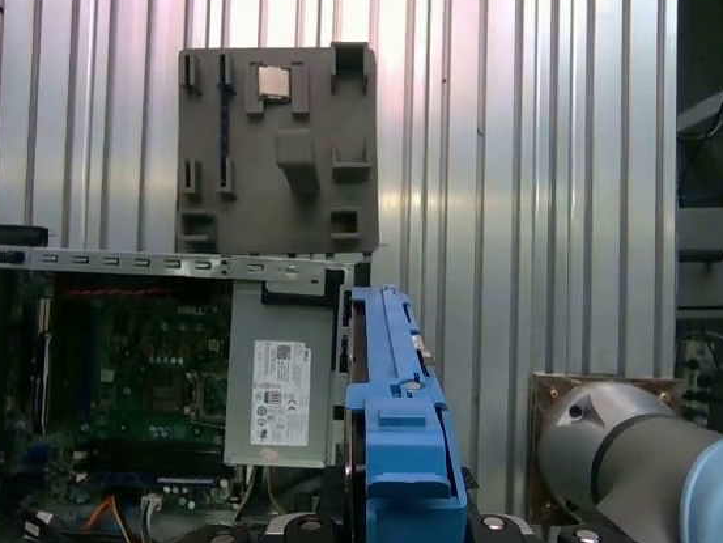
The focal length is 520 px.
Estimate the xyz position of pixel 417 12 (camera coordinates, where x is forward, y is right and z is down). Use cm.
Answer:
(57.6, 6.2, -28.4)

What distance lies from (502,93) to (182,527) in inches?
22.05

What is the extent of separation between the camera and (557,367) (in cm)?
55.4

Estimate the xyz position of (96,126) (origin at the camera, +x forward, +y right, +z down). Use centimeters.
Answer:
(55.3, -28.3, -15.5)

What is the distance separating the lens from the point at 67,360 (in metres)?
0.475

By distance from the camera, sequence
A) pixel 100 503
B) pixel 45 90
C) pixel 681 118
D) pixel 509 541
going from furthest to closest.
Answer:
pixel 681 118, pixel 45 90, pixel 100 503, pixel 509 541

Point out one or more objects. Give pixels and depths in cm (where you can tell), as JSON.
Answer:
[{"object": "fixture", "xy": [276, 153]}, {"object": "power-supply box", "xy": [281, 391], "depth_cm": 38.5}, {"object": "disk", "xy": [394, 416], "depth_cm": 12.1}]

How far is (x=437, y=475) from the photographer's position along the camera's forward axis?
111 mm

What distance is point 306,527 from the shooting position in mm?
106

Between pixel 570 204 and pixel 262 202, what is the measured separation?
1.091ft

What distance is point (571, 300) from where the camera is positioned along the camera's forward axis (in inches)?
22.03

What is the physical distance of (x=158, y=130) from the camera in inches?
21.87

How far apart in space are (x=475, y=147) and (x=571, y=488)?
1.177ft

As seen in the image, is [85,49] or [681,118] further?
[681,118]

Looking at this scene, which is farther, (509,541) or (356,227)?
(356,227)

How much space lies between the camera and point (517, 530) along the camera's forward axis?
10.9 cm

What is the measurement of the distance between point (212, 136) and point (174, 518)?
39.2 cm

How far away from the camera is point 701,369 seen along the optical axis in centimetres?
138.9
